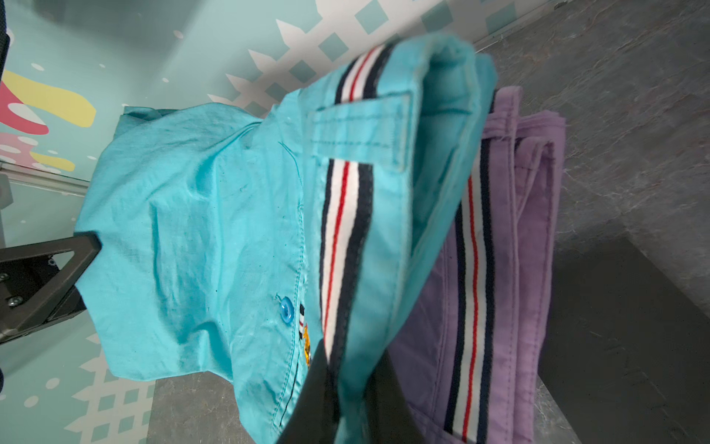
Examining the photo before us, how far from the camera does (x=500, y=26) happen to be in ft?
1.03

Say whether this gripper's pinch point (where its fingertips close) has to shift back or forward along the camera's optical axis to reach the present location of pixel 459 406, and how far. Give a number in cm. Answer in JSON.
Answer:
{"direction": "forward", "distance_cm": 2.7}

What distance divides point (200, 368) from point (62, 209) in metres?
0.75

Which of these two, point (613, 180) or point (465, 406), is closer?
point (465, 406)

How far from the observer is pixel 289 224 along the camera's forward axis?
0.21 metres

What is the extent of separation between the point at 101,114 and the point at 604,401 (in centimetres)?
74.3

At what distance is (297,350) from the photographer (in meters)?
0.18

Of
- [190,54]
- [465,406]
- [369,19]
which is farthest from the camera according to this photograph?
[190,54]

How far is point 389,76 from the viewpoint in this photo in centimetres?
6.0

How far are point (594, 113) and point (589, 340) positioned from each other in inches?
6.98

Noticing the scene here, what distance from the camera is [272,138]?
0.21m

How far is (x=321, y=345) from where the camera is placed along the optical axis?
0.239 ft

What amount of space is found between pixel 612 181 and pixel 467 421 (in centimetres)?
21.5

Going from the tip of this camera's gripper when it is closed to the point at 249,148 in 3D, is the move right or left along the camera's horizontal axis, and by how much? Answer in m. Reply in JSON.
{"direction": "left", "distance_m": 0.095}

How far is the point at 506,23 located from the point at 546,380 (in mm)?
365

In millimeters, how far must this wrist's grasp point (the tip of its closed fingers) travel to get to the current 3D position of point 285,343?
114

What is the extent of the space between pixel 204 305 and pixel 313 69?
0.33 metres

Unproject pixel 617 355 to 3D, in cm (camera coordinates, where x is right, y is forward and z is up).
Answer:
(18.2, 16.8, -8.8)

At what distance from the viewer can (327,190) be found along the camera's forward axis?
7.4 cm

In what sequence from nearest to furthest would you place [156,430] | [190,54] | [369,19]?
[369,19], [190,54], [156,430]

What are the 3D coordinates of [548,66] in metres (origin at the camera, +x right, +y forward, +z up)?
(0.199, 0.248, 0.141)

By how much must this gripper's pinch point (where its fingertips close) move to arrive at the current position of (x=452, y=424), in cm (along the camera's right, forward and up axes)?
(5.0, 2.7, -4.4)

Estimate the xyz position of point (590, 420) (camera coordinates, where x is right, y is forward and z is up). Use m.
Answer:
(0.167, 0.172, -0.131)

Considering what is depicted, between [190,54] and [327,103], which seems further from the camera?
[190,54]

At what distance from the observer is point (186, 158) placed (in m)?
0.24

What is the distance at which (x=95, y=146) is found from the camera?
1.766 ft

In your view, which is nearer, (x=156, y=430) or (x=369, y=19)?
(x=369, y=19)
